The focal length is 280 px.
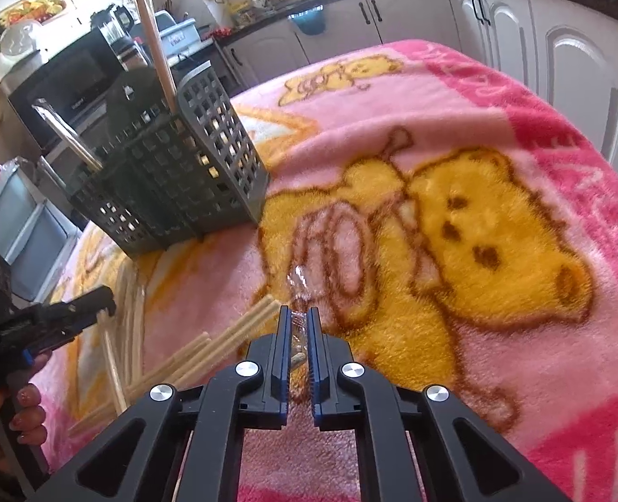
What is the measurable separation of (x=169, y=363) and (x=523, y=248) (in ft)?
0.714

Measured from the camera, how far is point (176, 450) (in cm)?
5.2

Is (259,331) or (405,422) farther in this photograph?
(259,331)

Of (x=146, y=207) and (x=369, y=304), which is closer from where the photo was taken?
(x=369, y=304)

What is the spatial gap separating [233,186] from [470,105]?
23.2 centimetres

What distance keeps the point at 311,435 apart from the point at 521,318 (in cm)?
11.0

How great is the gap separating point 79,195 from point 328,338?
253 mm

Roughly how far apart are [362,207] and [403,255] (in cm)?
4.9

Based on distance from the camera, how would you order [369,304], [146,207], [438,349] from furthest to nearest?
1. [146,207]
2. [369,304]
3. [438,349]

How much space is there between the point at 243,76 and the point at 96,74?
954 mm

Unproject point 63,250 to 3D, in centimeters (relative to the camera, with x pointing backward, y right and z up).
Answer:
(-60.2, -76.2, 0.0)

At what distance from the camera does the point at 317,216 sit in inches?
7.47

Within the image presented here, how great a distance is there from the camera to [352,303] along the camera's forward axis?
140mm

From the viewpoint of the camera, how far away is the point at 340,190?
19.8 cm

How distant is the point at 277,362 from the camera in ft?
0.265

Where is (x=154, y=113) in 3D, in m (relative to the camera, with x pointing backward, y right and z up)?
(-0.199, -0.139, 0.125)

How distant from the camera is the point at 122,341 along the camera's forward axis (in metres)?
0.184

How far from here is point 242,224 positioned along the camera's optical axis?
8.51 inches

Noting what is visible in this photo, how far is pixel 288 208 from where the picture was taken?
0.206m

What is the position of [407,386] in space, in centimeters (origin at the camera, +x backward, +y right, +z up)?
(-10.3, 4.3, -5.8)

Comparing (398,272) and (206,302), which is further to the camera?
(206,302)

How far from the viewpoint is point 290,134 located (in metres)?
0.285

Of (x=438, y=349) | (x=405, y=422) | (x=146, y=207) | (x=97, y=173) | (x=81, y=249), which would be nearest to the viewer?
(x=405, y=422)
